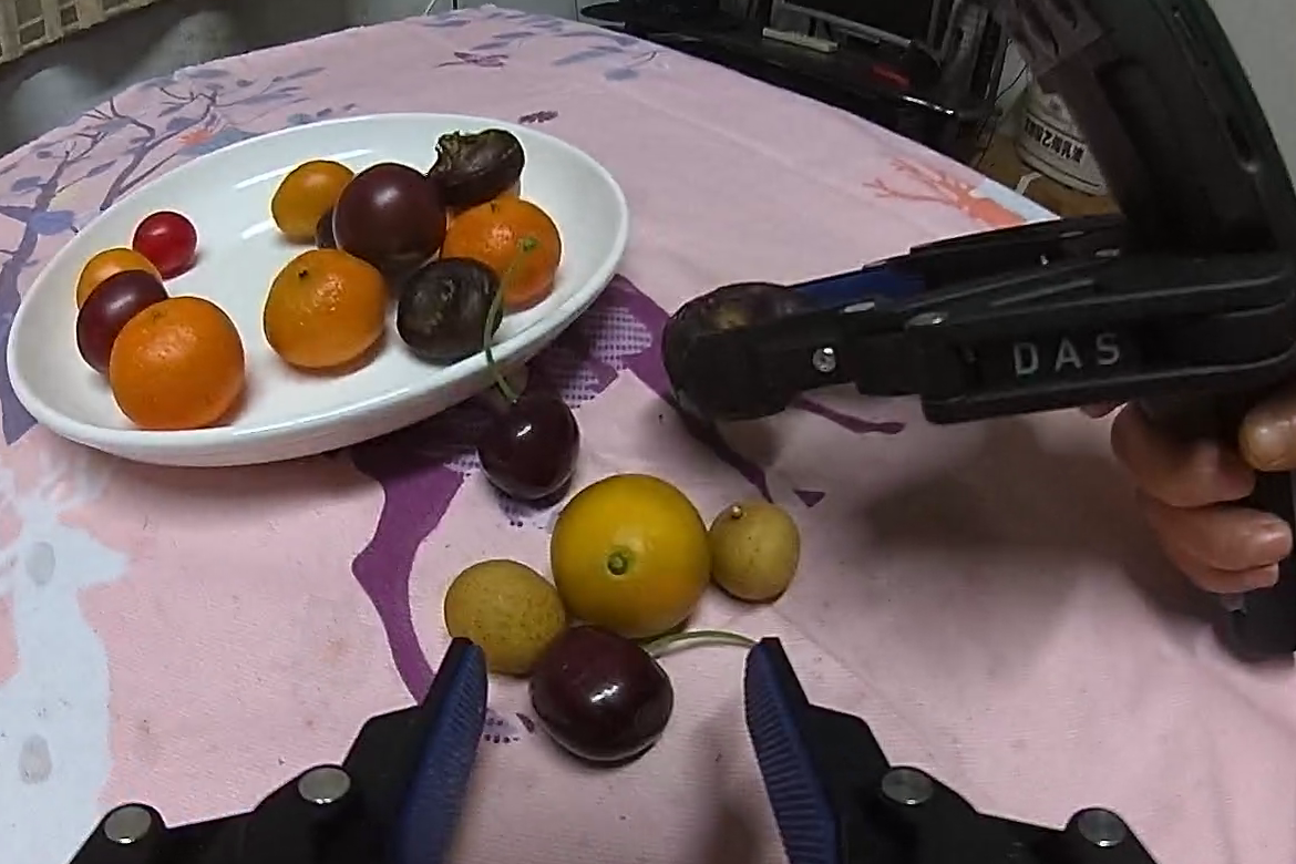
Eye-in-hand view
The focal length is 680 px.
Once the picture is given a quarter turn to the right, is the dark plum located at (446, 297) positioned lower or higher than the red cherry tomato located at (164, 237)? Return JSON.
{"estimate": "lower"}
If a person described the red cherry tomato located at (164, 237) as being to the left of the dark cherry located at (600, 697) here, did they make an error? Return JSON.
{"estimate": "no"}
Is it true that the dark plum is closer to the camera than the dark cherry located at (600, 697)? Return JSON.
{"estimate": "no"}
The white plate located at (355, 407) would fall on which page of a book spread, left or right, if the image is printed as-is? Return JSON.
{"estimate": "left"}
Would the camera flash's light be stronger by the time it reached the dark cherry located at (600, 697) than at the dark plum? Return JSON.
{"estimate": "yes"}
